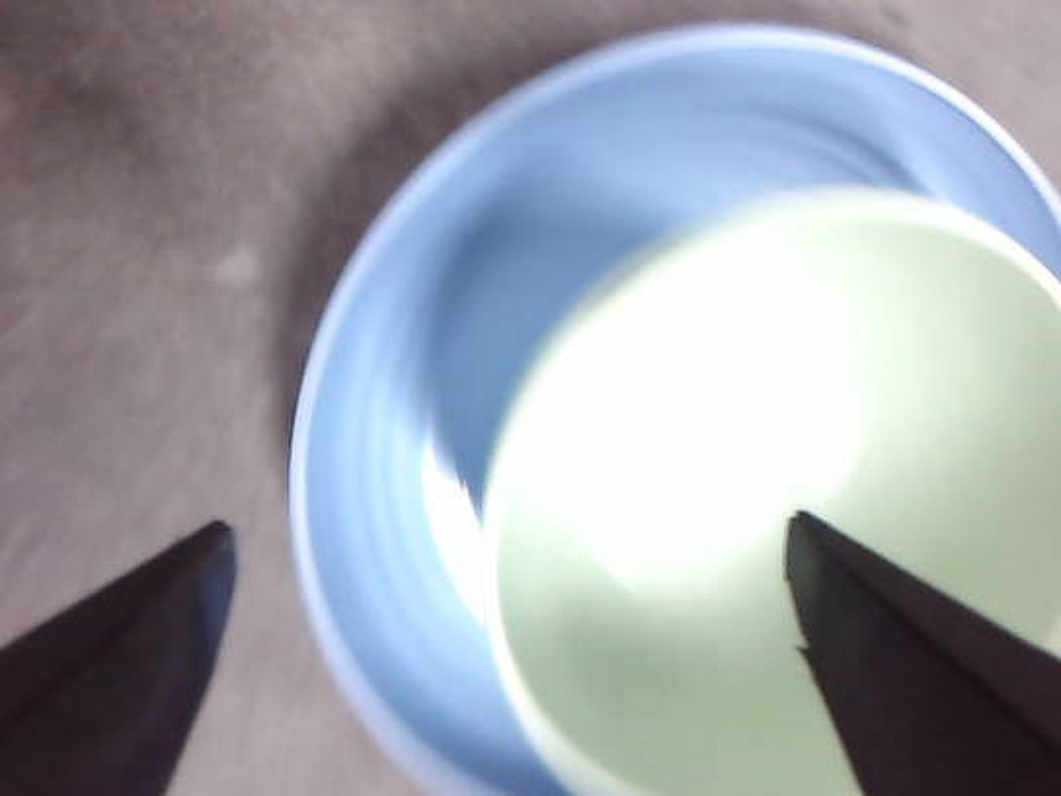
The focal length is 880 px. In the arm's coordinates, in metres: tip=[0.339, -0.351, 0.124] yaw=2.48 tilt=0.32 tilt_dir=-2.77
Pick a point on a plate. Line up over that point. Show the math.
Plate: at (443, 309)
Spot straight below the gripper: (456, 419)
Offset right in the picture ≈ -0.004 m
Offset up in the picture ≈ 0.028 m
Picture right, in the arm's axes = (cos(yaw), sin(yaw)) = (cos(2.48), sin(2.48)) = (-0.789, 0.614)
Picture up, in the arm's axes = (-sin(yaw), cos(yaw)) = (-0.614, -0.789)
Move = offset right × picture right + offset up × picture up = -0.004 × (-0.789, 0.614) + 0.028 × (-0.614, -0.789) = (-0.014, -0.025) m
New position = tip + move = (0.339, -0.351) + (-0.014, -0.025) = (0.325, -0.376) m
Distance to move = √((-0.014)² + (-0.025)²) = 0.029 m
Lined up before the move (within 0.02 m)? 0.029 ≥ 0.02, so no
